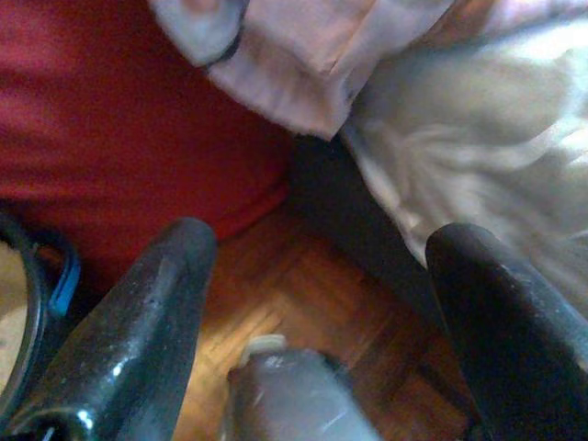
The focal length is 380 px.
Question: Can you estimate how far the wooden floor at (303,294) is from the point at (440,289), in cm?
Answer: Around 52.3 centimetres.

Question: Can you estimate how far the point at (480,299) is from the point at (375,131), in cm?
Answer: Around 28.4 centimetres.

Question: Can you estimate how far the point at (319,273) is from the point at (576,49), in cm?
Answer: Around 45.1 centimetres.

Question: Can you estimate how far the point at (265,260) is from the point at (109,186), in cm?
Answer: Around 29.7 centimetres.

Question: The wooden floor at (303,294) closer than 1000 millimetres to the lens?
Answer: Yes.

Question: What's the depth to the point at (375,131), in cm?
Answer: Around 34.1 centimetres.

